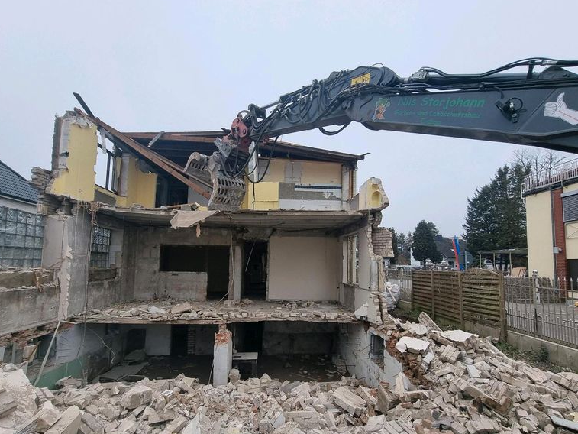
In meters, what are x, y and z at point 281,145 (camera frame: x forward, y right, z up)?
(11.68, -0.28, 2.56)

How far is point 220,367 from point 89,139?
7636 millimetres

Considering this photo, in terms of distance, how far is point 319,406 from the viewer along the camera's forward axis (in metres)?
5.73

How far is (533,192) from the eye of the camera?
53.6 feet

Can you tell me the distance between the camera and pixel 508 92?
12.0 feet

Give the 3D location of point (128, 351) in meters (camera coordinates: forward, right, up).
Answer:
(11.46, -5.95, -5.00)

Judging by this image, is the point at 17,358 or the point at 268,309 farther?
the point at 268,309

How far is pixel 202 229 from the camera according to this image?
38.9 feet

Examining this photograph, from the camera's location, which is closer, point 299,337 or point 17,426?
point 17,426

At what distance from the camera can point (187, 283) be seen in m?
11.7

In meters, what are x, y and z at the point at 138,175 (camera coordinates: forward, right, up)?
(12.17, -5.70, 1.54)

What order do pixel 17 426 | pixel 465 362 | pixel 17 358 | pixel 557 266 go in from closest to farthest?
pixel 17 426 → pixel 465 362 → pixel 17 358 → pixel 557 266

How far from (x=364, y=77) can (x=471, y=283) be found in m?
6.65

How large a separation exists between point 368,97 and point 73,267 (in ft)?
27.4

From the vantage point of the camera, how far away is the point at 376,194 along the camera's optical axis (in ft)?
29.1

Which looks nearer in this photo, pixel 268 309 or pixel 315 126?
pixel 315 126

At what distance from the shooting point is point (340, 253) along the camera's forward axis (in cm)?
1194

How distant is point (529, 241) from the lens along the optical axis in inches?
644

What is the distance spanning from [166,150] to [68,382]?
8045 millimetres

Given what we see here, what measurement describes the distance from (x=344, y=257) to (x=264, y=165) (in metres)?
4.51

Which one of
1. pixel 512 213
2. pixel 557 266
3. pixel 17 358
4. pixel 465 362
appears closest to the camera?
pixel 465 362

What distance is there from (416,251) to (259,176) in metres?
24.5

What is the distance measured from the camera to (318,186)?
1231 centimetres
